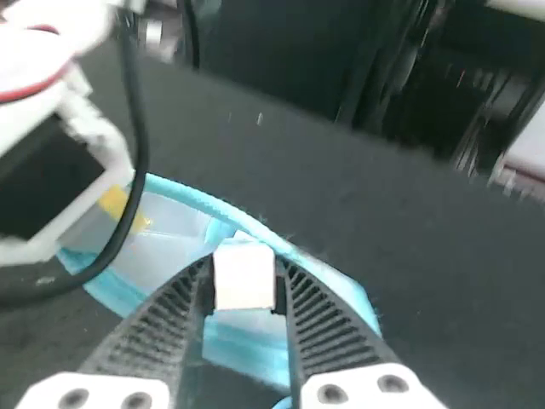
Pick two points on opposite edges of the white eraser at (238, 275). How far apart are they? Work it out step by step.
True size ≈ 1.9 cm
Edges: (214, 277), (275, 274)
Apparent size = √((275 − 214)² + (277 − 274)²) = 61 px
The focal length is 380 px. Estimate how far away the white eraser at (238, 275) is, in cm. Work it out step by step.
Distance from the camera = focal length × true size ÷ apparent size = 380 × 1.9 ÷ 61 = 11.8 cm
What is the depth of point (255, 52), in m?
0.75
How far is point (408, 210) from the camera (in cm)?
38.2
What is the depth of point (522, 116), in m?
1.51
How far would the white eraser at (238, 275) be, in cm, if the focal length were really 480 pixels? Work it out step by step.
Distance from the camera = focal length × true size ÷ apparent size = 480 × 1.9 ÷ 61 = 15.0 cm
